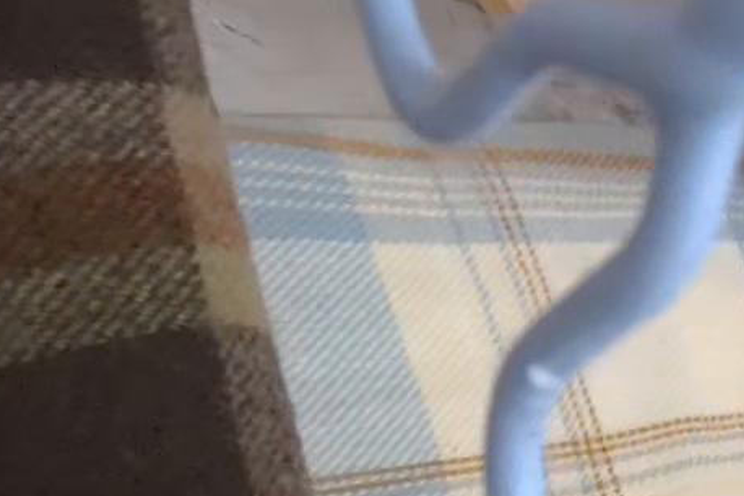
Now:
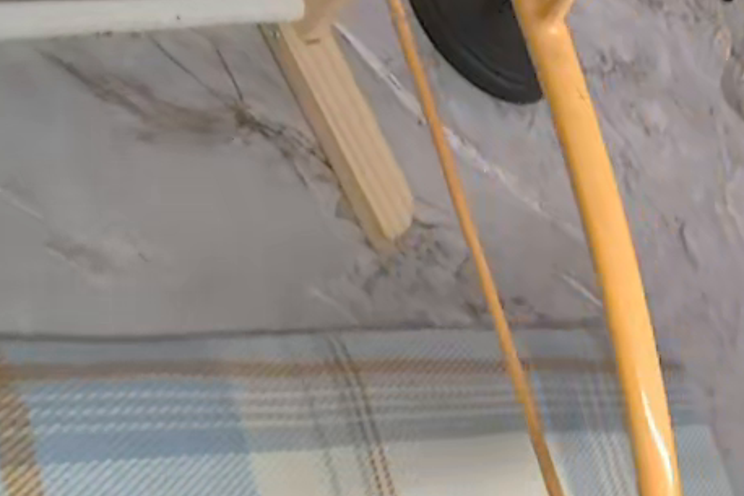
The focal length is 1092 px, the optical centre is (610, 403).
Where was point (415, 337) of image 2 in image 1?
[557, 129]
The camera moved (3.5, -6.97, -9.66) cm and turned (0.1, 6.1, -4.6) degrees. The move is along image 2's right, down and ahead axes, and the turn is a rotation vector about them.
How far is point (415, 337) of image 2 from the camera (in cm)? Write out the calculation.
Match in image 1: (557, 129)
Lens distortion: small, but non-square pixels can throw off triangulation
Depth by eye ≈ 49.8 cm
